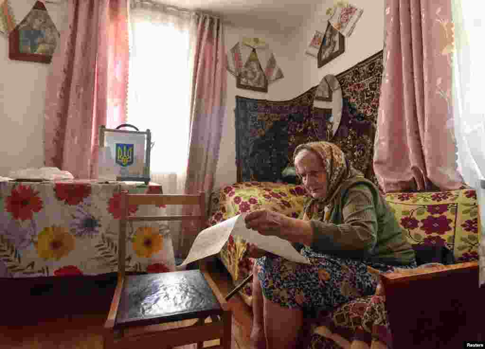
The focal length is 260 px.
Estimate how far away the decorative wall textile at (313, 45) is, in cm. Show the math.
Endpoints: (319, 31), (310, 55)
Actual size ≈ 25.8 cm
Apparent size = √((319 − 310)² + (55 − 31)²) = 26 px
Depth = focal length × actual size / apparent size = 260 × 25.8 / 26 = 258.0 cm
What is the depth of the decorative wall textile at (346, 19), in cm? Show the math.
Endpoints: (326, 9), (356, 24)
Actual size ≈ 27.3 cm
Apparent size = √((356 − 326)² + (24 − 9)²) = 34 px
Depth = focal length × actual size / apparent size = 260 × 27.3 / 34 = 208.8 cm
